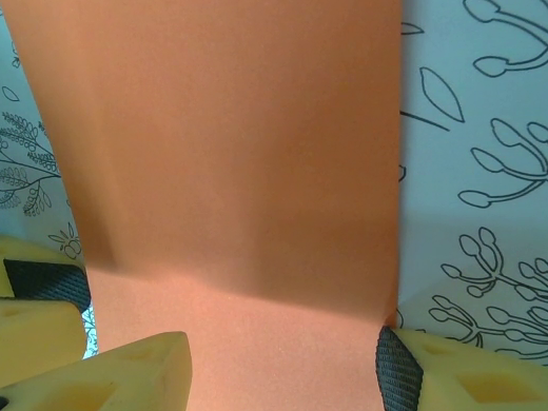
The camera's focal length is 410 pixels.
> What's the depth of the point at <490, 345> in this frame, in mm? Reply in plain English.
Maybe 82 mm.
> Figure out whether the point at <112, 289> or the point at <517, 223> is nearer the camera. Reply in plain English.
The point at <517, 223> is the nearer one.
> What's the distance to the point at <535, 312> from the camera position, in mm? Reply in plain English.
It's about 76 mm away.
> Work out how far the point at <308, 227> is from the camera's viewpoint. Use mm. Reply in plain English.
Approximately 90 mm.
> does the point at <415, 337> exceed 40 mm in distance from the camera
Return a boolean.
True
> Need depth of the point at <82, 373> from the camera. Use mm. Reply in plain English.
Its depth is about 72 mm.
